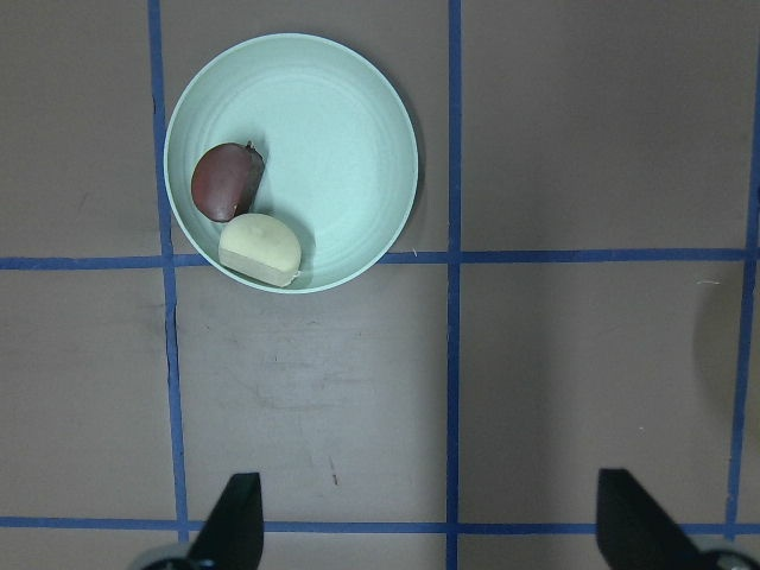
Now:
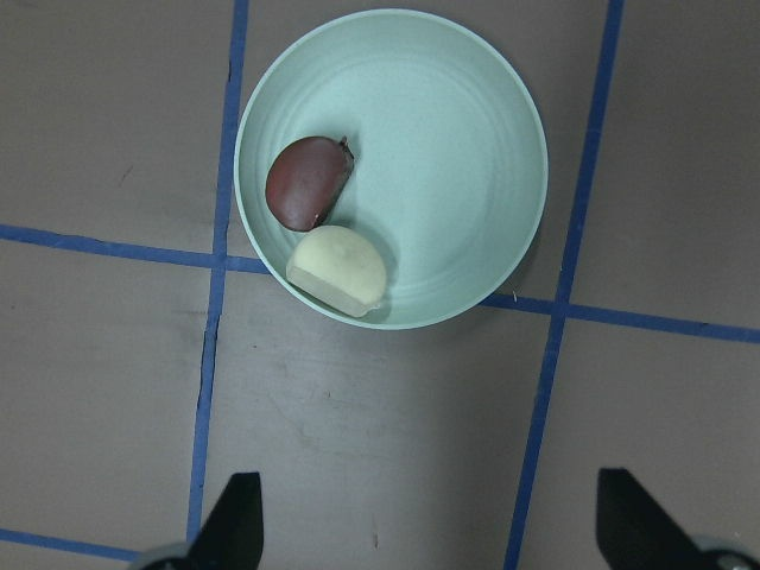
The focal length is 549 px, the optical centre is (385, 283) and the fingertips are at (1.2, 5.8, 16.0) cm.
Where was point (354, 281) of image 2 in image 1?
[272, 254]
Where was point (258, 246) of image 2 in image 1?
[193, 240]
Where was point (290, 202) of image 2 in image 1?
[212, 199]
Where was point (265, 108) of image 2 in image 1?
[184, 128]
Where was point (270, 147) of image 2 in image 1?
[194, 160]
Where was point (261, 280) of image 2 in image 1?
[205, 271]
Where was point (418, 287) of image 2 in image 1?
[333, 256]
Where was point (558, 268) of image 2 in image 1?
[447, 224]
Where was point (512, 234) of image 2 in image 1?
[399, 200]
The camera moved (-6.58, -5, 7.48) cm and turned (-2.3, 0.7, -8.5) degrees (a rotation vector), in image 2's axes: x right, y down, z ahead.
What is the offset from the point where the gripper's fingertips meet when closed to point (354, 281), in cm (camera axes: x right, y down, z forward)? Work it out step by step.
Same point in image 1: (272, 254)
Lens distortion: small
With the camera's turn undone = (272, 254) rotated by (2.3, -0.7, 8.5) degrees = (272, 215)
Parallax in x = 272 − 354 = -82 px
Pixels from centre = 272 − 385 = -113 px
Depth = (focal length × move right − pixels from centre × move ahead) / parallax = (549 × (-6.58) − (-113) × 7.48) / (-82) = (-3612.42 − (-845.24)) / (-82) = -2767.18 / (-82) = 33.7 cm
Right of the camera = (x − centre x) × depth / focal length = (354 − 385) × 33.7 / 549 = -1.9 cm
Down from the camera = (y − centre y) × depth / focal length = (281 − 283) × 33.7 / 549 = -0.1 cm
Offset = (right, down, depth) − fingertips = (-1.9, -0.1, 33.7) − (1.2, 5.8, 16.0) = (-3.1, -5.9, 17.7) cm
Between the fingers? no
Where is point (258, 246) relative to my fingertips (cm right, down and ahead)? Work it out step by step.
Same point in image 1: (193, 240)
Lens distortion: small
With the camera's turn undone = (193, 240) rotated by (2.3, -0.7, 8.5) degrees = (195, 189)
Parallax in x = 195 − 258 = -63 px
Pixels from centre = 195 − 385 = -190 px
Depth = (focal length × move right − pixels from centre × move ahead) / parallax = (549 × (-6.58) − (-190) × 7.48) / (-63) = (-3612.42 − (-1421.2)) / (-63) = -2191.22 / (-63) = 34.8 cm
Right of the camera = (x − centre x) × depth / focal length = (258 − 385) × 34.8 / 549 = -8.1 cm
Down from the camera = (y − centre y) × depth / focal length = (246 − 283) × 34.8 / 549 = -2.3 cm
Offset = (right, down, depth) − fingertips = (-8.1, -2.3, 34.8) − (1.2, 5.8, 16.0) = (-9.3, -8.1, 18.8) cm
Between the fingers? no
